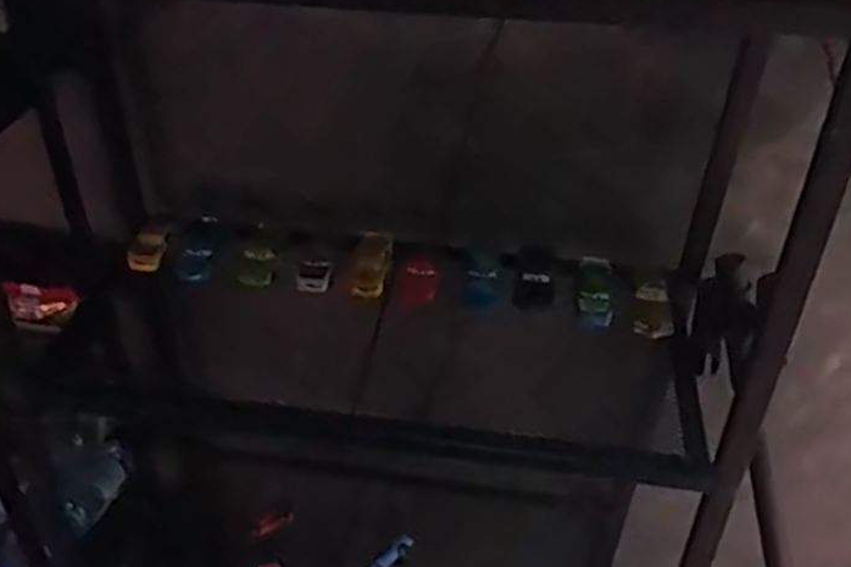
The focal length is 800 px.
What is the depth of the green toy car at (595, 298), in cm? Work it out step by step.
Edges: (595, 257), (595, 330)
True size ≈ 6.7 cm
Size in pixels = 330 − 257 = 73 px
Depth = focal length × true size / size in pixels = 800 × 6.7 / 73 = 73.4 cm
